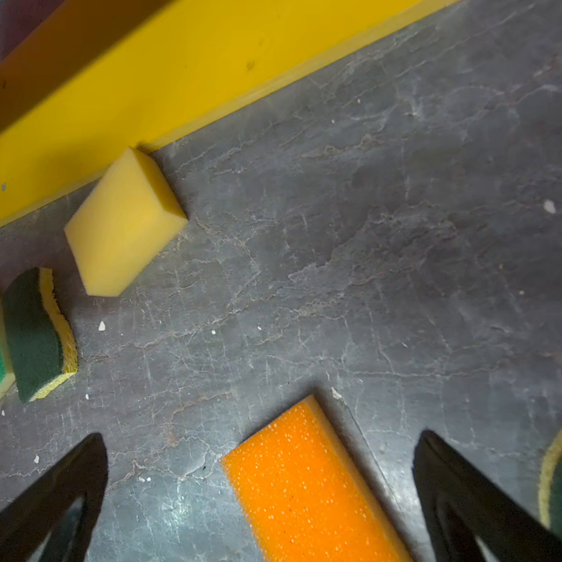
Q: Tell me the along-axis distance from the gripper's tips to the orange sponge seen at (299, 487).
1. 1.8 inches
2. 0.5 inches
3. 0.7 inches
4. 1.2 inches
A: 1.
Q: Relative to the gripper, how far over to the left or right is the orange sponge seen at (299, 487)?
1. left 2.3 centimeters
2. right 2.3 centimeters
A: 2.
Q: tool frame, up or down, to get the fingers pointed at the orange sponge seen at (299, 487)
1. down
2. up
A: 1.
